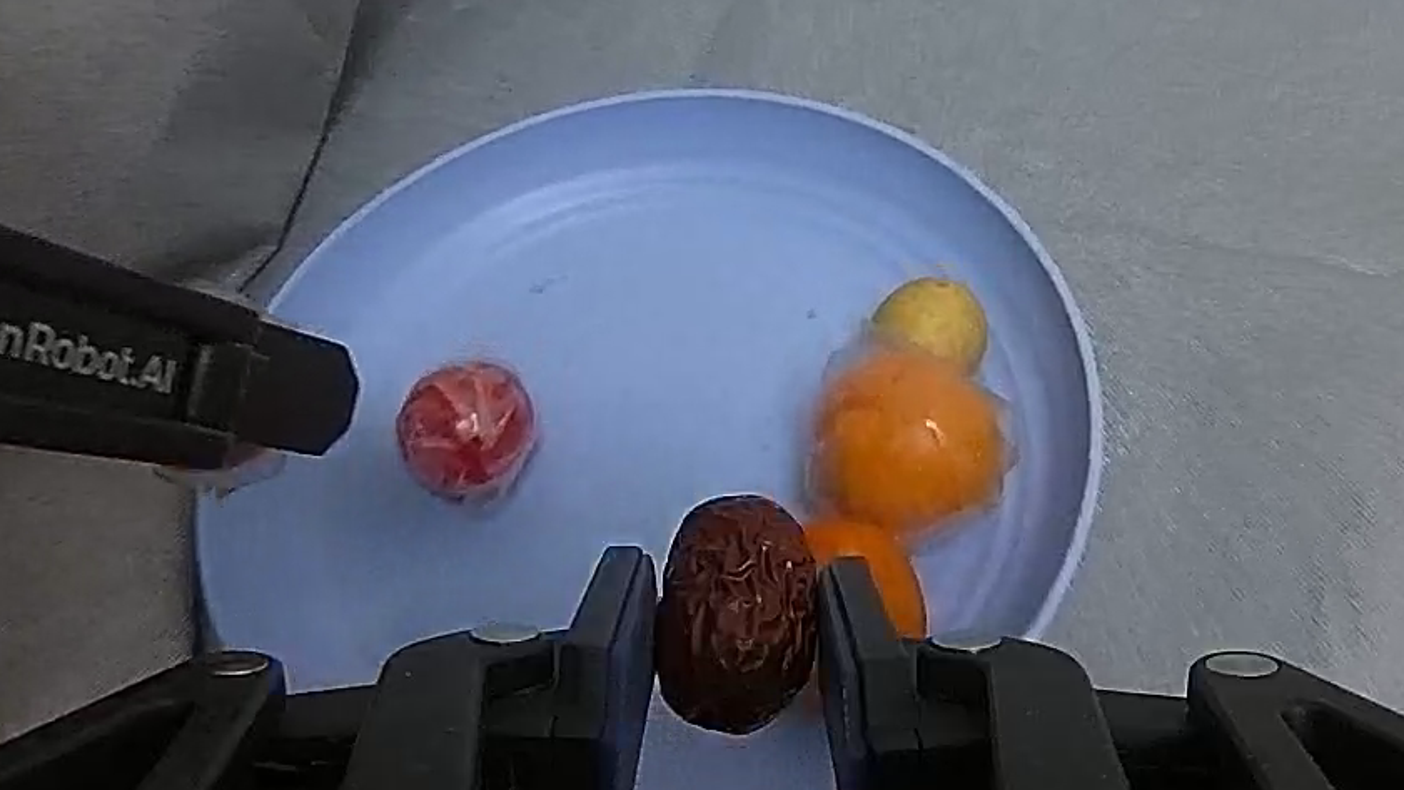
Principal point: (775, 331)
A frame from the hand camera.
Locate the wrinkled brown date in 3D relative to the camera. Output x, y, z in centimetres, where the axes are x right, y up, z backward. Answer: [0.0, -3.4, -12.9]
